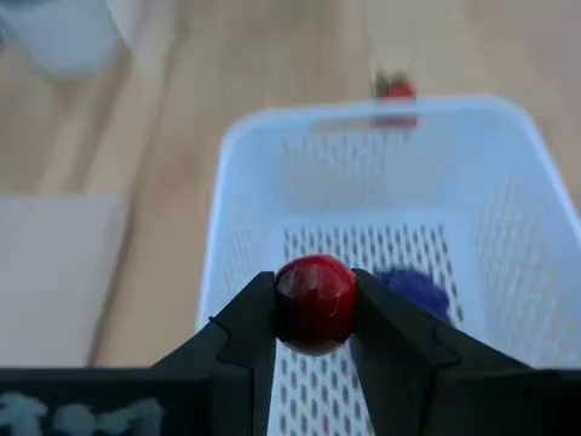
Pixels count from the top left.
The depth of pixel x=194, y=56 is 0.389 m.
Measured in 3D, the distance from pixel x=458, y=260 to pixel x=194, y=56 is 0.311 m.
Of pixel x=458, y=260 and pixel x=235, y=305, the camera is closer to pixel x=235, y=305.
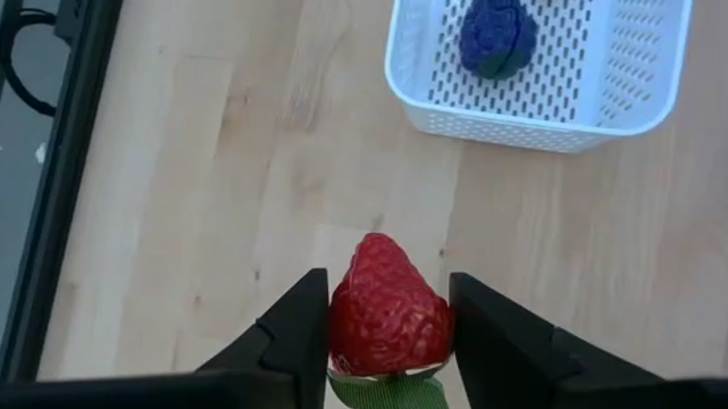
The depth of pixel x=430, y=54 is 0.321 m.
Measured in 3D, the distance from pixel x=78, y=103 to pixel x=430, y=54 is 0.281 m.
